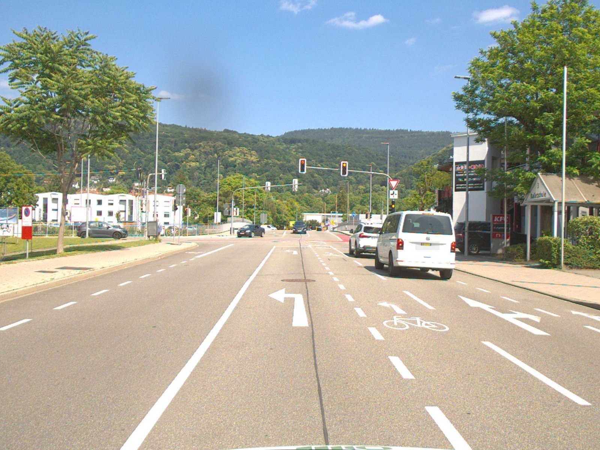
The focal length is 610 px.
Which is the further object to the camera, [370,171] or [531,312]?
[370,171]

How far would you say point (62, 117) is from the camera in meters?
26.3

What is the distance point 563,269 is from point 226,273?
11.7 m

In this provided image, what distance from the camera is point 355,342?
768 cm

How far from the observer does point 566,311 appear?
11.5m

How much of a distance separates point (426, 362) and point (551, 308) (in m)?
6.11

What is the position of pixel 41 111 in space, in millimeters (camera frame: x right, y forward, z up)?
(-9637, 22738, 4048)

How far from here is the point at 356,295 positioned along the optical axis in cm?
1276

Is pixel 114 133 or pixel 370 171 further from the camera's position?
pixel 370 171

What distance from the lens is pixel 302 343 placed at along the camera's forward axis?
7.61 m

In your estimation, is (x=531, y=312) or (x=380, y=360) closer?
(x=380, y=360)

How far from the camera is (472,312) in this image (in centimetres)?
1086

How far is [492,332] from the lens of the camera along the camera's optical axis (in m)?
8.91

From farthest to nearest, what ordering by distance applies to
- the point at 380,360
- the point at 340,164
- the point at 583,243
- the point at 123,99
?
the point at 340,164 → the point at 123,99 → the point at 583,243 → the point at 380,360

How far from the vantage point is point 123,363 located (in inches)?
260

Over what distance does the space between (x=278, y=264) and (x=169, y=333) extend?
1328 cm

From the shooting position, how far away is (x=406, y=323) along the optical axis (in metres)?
9.38

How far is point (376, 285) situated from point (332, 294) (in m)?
2.82

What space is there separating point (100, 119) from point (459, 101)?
50.1 ft

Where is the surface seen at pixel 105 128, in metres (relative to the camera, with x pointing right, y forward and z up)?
(-7.65, 23.91, 3.62)

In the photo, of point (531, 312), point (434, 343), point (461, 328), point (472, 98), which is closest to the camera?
point (434, 343)

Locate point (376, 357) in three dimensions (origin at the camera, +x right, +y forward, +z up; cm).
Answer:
(86, 686, -144)

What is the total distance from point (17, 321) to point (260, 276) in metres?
7.82
